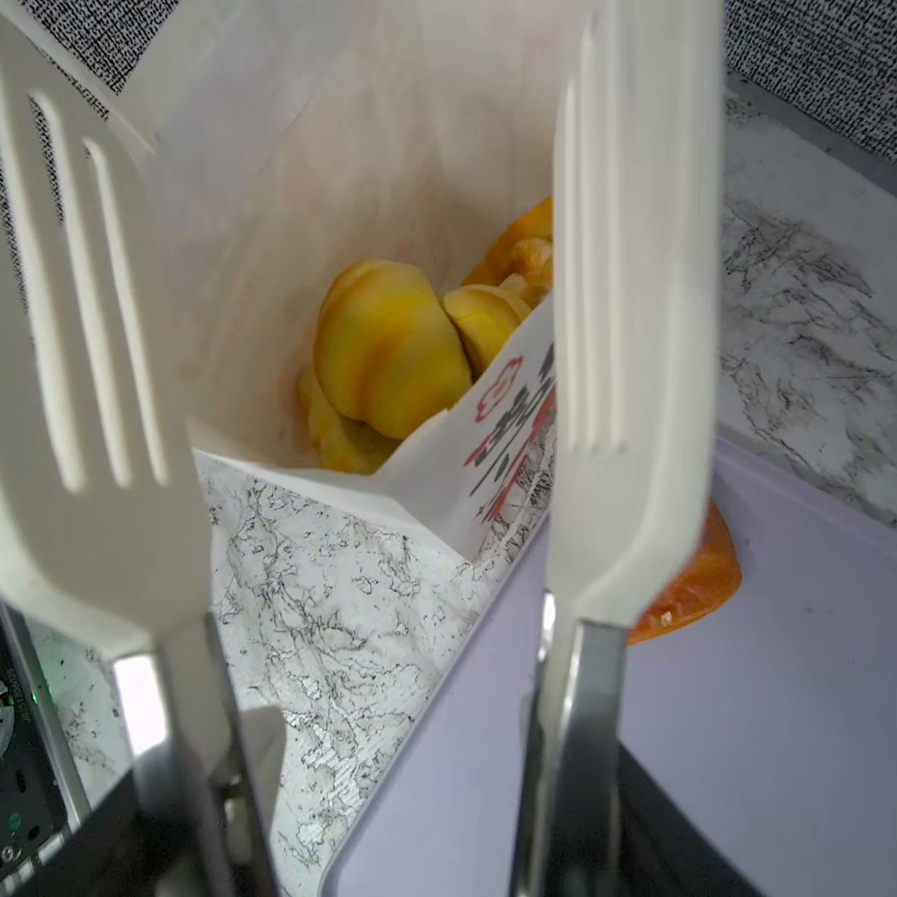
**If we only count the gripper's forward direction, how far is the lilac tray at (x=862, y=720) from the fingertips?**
113 mm.

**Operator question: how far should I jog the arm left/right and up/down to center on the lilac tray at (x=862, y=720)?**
Right: 259 mm / down: 167 mm.

